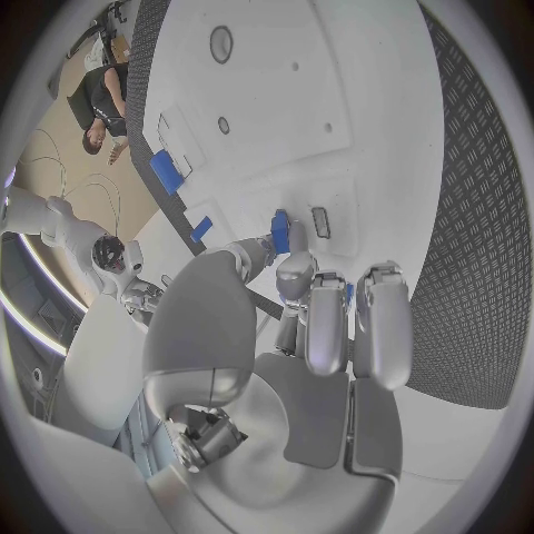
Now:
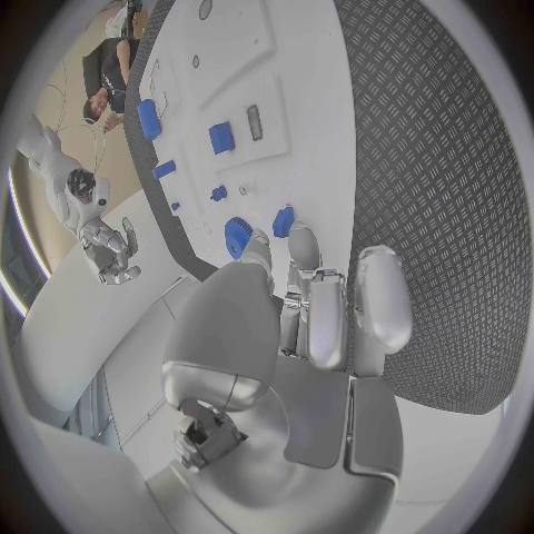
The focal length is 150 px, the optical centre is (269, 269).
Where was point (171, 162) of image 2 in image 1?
[206, 219]
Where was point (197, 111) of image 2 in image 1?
[234, 178]
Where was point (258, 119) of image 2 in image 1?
[326, 221]
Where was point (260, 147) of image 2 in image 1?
[327, 244]
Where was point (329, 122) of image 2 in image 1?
[402, 240]
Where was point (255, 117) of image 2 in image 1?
[321, 218]
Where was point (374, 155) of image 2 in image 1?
[433, 265]
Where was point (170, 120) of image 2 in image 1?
[195, 175]
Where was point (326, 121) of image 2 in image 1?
[399, 238]
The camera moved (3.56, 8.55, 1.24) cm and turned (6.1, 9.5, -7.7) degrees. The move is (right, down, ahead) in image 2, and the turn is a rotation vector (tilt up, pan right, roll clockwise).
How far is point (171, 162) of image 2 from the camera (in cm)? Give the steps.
Match in image 1: (206, 219)
Lens distortion: too large to triangulate
Depth: about 18.9 cm
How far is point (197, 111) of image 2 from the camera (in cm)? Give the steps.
Match in image 1: (234, 178)
Lens distortion: too large to triangulate
Depth: about 13.1 cm
